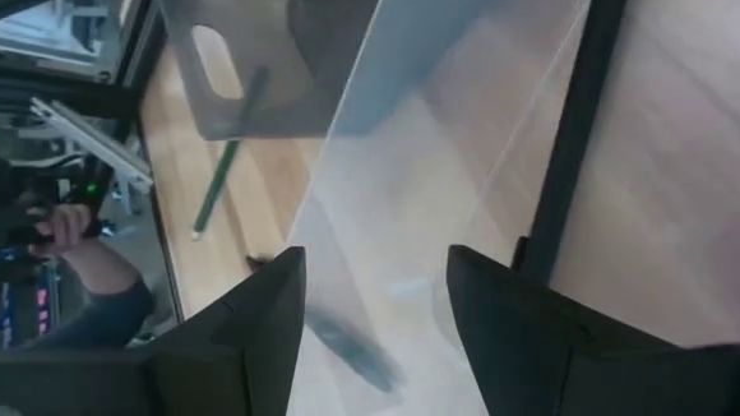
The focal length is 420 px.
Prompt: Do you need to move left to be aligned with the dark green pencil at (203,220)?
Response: Yes

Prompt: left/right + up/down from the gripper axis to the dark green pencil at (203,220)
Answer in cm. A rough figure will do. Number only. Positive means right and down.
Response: [-13, 10]

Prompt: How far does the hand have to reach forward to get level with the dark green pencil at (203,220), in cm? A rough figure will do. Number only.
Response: 23

